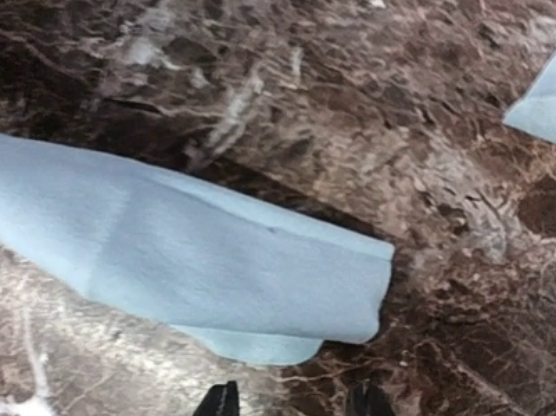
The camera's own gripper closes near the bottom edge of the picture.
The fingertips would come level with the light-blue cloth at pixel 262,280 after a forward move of 1.0 inches.
